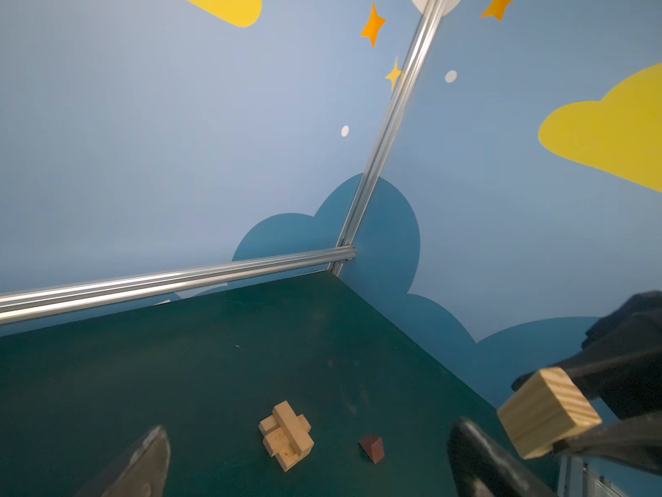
[request] Tell me which of the dark reddish-brown cube located at (372, 447) and the wood block tower located at (286, 433) sits nearer to the lens.
[reply] wood block tower
[request] What is the distance between the camera and the spot at (164, 304)? (Unit: millimetres) A rough figure will do. Just the number.
[reply] 545
[request] Estimate the distance from the camera to the spot at (533, 394). (Unit: millimetres) A rough figure will do. Just the number.
[reply] 162
[request] Tell me how far it is between the dark reddish-brown cube located at (372, 447) and the spot at (384, 245). (Unit: millimetres) A rough figure will do. Just the number.
[reply] 539
